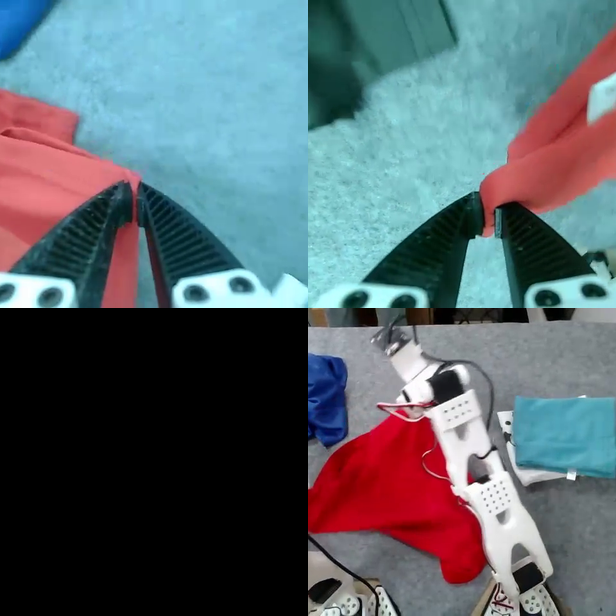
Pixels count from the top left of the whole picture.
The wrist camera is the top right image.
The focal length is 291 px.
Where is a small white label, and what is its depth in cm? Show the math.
Pixel: (607, 96)
Edges: (596, 83), (612, 109)
Apparent size = √((612 − 596)² + (109 − 83)²) = 31 px
True size ≈ 1.5 cm
Depth = focal length × true size ÷ apparent size = 291 × 1.5 ÷ 31 = 14.1 cm
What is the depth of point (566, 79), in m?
0.151
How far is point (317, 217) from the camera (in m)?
0.185
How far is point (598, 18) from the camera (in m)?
0.139
